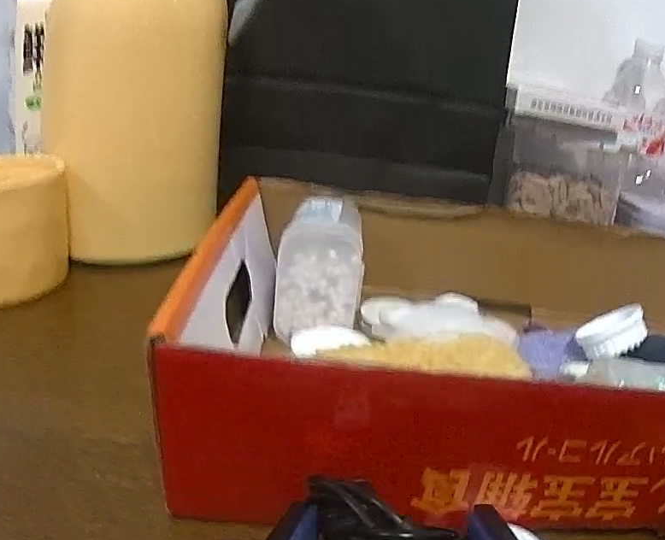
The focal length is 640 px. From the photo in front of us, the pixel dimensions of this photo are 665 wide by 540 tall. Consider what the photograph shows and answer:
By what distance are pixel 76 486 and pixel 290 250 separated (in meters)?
0.162

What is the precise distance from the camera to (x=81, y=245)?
432mm

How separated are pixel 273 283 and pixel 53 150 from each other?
19.0 centimetres

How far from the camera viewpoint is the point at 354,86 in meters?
0.544

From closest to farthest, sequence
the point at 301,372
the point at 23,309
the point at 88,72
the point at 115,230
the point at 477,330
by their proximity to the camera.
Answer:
the point at 301,372 < the point at 477,330 < the point at 23,309 < the point at 88,72 < the point at 115,230

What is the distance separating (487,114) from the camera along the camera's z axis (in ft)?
1.748

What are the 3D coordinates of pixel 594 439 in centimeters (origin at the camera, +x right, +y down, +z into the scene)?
(8.6, 5.5, 19.2)

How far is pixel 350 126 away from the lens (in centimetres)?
55.2

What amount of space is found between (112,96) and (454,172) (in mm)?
296

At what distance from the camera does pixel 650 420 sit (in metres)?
0.189

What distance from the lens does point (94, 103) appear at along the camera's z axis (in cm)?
40.4

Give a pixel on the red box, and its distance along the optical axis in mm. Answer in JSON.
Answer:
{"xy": [528, 466], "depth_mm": 196}

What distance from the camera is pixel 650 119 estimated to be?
58.6 centimetres

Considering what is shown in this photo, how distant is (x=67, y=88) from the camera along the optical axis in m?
0.404

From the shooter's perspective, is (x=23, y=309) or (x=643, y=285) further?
(x=643, y=285)

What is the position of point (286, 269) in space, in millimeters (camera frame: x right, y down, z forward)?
(-24, 0, 332)

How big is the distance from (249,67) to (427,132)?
0.168 m

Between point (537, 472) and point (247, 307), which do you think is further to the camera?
point (247, 307)
